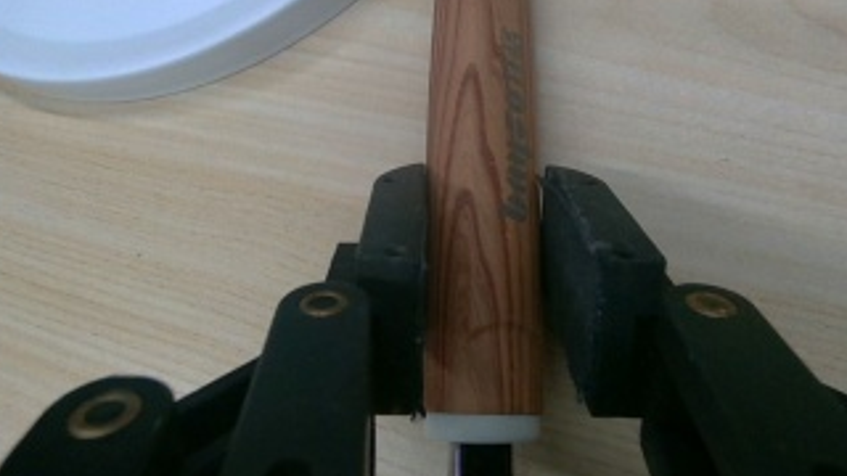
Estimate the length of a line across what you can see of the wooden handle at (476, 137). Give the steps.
Actual span ≈ 1.7 cm
Edges: (430, 137), (533, 137)
Span in the image = 533 - 430 = 103 px
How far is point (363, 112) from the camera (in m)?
0.137
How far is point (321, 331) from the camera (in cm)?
6.4
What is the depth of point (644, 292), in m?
0.070
